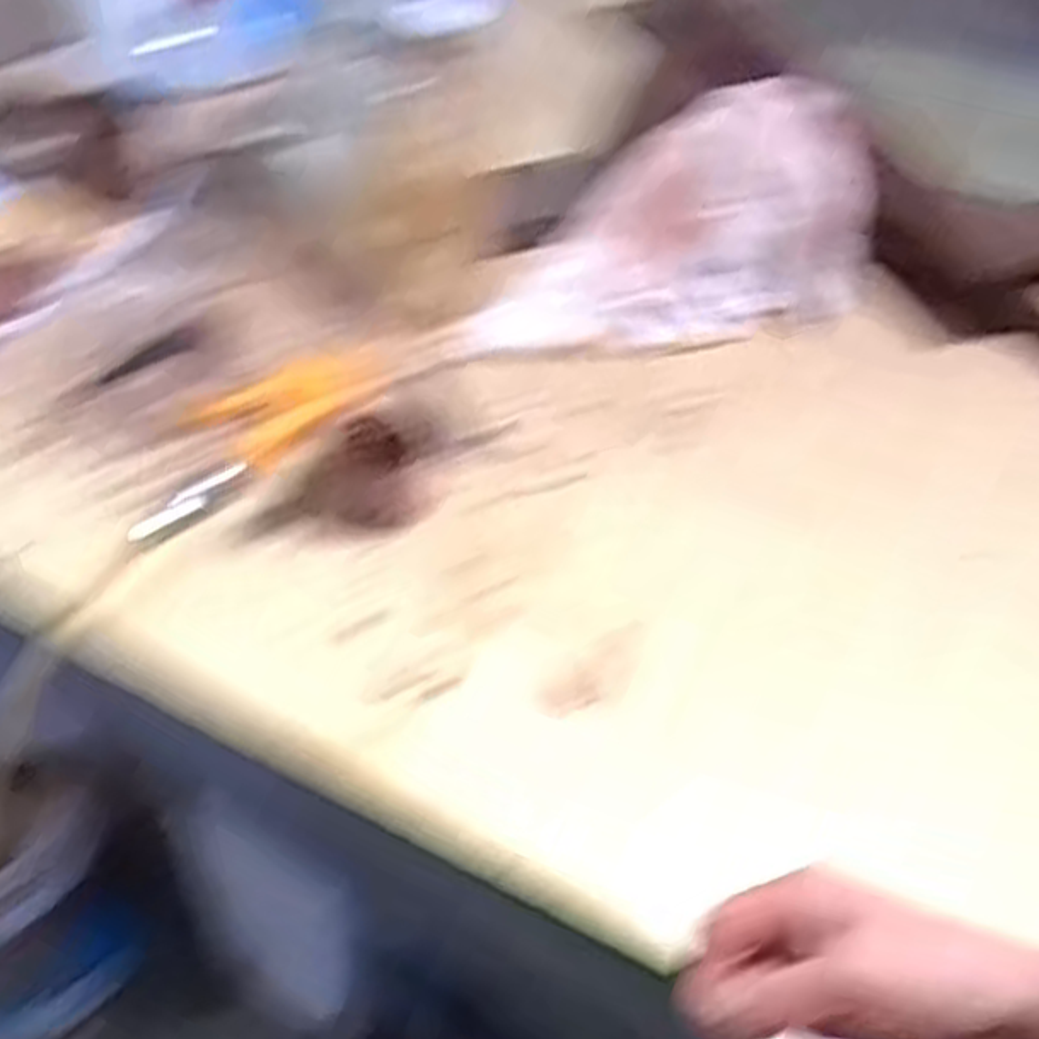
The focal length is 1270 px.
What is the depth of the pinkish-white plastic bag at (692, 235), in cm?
85.4
